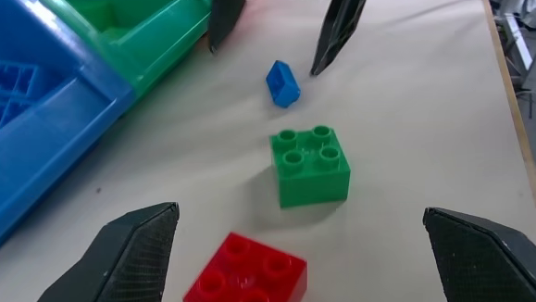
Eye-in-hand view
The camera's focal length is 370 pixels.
Q1. Imagine walking toward the camera from a point far beyond both objects along its line of sight. Which would you reach first, the small blue block located at x=281, y=82 or the red block located at x=244, y=297?
A1. The small blue block

Q2. If you pan a magnifier downward starting at the photo's top edge, which of the red block located at x=244, y=297 or the green block located at x=310, y=165 does it pass over first?
A2. The green block

